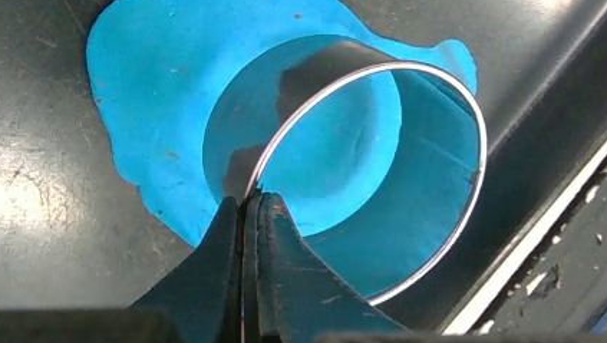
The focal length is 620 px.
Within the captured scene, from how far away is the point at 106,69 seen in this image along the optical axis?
0.166 meters

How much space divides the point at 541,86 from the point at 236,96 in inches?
4.83

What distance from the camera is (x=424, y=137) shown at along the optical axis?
18.4 centimetres

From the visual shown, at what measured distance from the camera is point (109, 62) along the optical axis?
0.165m

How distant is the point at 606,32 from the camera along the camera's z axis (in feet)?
0.743

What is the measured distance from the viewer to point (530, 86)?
0.756 ft

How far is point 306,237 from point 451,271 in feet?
0.229

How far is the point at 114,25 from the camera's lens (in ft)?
0.527

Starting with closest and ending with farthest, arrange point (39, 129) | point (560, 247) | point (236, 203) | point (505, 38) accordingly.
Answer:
point (236, 203) < point (39, 129) < point (505, 38) < point (560, 247)

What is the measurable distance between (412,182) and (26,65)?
115 mm

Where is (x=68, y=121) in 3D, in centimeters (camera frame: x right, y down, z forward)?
(-6.7, -1.4, 17.1)

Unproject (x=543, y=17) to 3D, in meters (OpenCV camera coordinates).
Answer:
(0.082, -0.053, 0.218)

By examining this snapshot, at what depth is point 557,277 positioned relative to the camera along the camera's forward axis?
0.286 meters

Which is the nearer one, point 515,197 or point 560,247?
point 515,197

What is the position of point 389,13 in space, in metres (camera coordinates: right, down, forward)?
(0.027, -0.050, 0.194)

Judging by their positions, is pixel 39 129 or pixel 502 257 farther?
pixel 502 257

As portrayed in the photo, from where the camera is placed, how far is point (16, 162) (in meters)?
0.171

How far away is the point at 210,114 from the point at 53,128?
45 millimetres

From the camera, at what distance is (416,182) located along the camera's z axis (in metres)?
0.187

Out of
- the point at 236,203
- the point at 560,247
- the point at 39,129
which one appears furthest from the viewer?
the point at 560,247

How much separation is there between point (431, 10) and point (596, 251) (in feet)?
0.500

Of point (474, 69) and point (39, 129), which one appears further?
point (474, 69)
